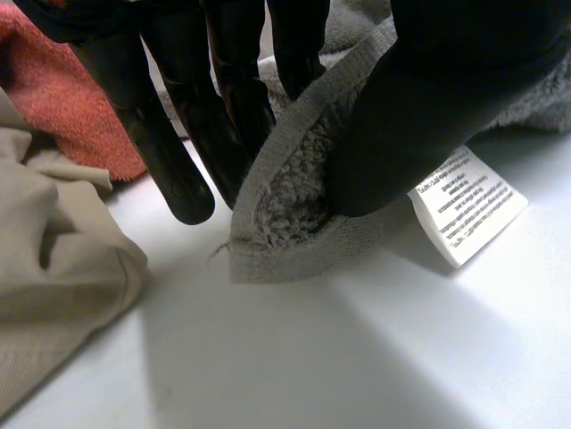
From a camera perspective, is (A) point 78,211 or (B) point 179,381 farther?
(A) point 78,211

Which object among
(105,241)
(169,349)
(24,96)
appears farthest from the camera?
(24,96)

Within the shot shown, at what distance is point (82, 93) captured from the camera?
0.704 feet

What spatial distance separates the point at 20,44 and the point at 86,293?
0.554ft

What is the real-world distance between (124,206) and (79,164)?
4.3 centimetres

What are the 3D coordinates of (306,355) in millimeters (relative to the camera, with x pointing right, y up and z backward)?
(6, -40, -102)

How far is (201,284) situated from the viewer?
13.8 cm

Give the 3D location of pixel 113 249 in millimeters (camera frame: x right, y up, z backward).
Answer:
(-70, -13, -142)

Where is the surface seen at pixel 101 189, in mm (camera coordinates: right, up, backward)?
(-123, 19, -231)

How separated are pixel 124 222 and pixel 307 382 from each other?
0.150 m

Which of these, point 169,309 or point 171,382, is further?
point 169,309

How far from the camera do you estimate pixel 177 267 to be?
15.3 centimetres

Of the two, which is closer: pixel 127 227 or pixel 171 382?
pixel 171 382

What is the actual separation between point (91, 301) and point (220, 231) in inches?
2.40

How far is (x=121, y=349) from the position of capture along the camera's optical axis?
0.394ft

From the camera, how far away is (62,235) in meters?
0.137

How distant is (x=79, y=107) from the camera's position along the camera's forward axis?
21.4cm

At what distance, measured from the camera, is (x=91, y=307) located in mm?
129

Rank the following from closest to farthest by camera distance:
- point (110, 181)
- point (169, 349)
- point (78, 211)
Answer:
point (169, 349) → point (78, 211) → point (110, 181)

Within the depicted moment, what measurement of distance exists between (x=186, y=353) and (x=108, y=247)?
6.0 centimetres

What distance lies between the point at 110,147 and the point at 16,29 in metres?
0.078

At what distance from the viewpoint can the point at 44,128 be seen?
0.701 ft

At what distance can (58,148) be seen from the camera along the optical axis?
225 millimetres
